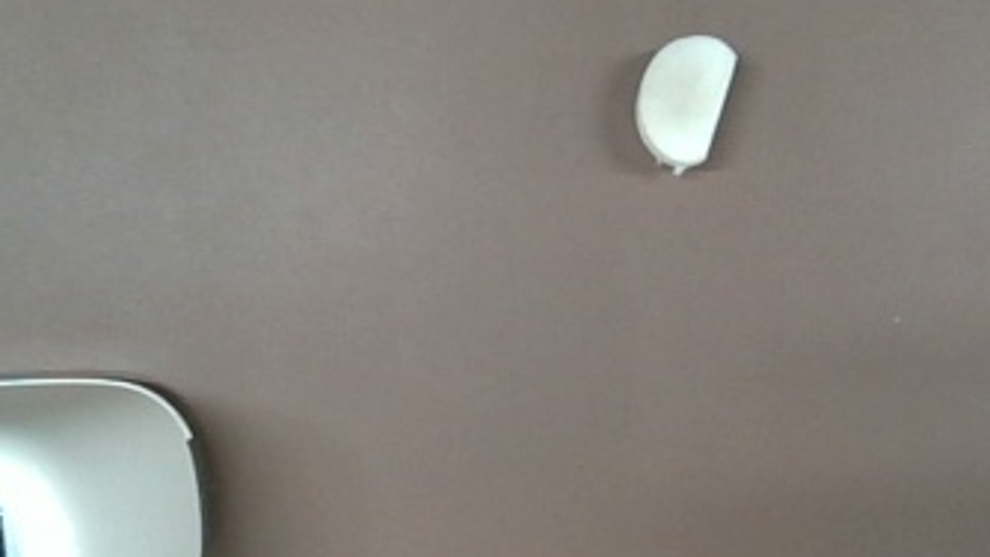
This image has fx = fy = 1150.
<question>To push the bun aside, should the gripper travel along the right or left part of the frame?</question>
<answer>right</answer>
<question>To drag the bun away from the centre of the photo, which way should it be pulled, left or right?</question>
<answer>right</answer>
